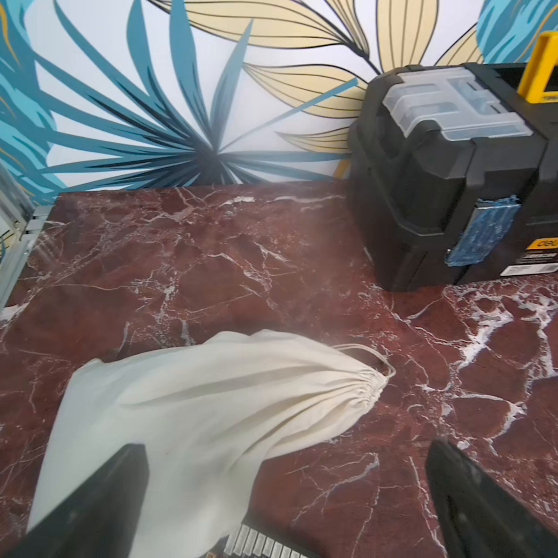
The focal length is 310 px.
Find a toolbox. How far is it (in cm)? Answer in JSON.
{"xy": [557, 163], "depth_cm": 27.7}
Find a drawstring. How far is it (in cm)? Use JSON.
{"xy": [377, 355], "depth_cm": 35.2}
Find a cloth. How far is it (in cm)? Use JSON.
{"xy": [222, 403], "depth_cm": 21.0}
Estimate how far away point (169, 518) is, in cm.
17.8
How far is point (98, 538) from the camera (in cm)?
7.4
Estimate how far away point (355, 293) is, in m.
0.398
